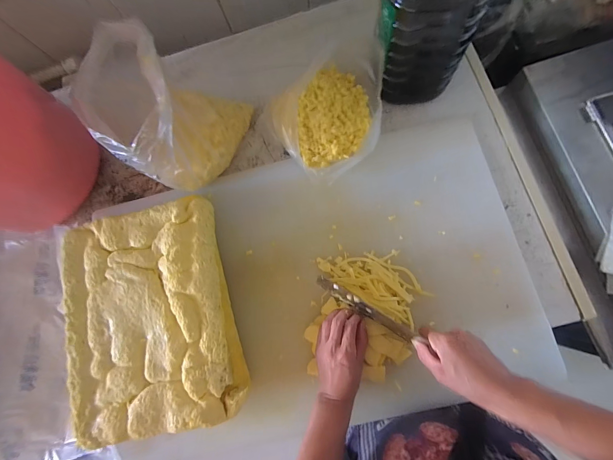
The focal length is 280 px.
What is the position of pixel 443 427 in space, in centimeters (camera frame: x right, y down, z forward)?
(18.4, 26.5, 37.4)

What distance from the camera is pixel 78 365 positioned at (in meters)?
0.437

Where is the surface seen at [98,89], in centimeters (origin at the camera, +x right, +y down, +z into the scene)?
(-30.6, -20.6, 40.9)

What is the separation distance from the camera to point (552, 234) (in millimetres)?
492

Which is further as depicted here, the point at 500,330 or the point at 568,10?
the point at 568,10

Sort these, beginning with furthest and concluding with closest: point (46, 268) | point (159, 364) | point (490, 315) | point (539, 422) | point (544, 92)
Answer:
point (46, 268)
point (544, 92)
point (490, 315)
point (159, 364)
point (539, 422)

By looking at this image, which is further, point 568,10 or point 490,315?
point 568,10

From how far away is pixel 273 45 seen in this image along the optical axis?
2.106 ft

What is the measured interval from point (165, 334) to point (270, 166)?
0.351 metres

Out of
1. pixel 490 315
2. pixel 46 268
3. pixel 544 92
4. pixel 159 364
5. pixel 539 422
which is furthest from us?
pixel 46 268

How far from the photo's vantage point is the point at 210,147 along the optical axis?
507mm

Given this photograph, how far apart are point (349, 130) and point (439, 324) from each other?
0.372 m

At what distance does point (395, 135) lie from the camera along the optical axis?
1.796 ft

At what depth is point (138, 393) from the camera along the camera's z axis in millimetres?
416

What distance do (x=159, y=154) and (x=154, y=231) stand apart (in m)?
0.147

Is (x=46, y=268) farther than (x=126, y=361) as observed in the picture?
Yes

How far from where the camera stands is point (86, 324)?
17.79 inches

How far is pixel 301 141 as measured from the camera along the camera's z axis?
1.656ft

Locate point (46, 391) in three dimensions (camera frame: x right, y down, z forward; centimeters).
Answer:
(-49.6, 30.9, 53.2)

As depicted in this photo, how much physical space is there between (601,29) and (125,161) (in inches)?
37.16

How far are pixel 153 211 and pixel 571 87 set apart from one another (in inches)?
31.76

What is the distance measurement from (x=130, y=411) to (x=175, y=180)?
35.4 centimetres

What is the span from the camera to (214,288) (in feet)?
1.408
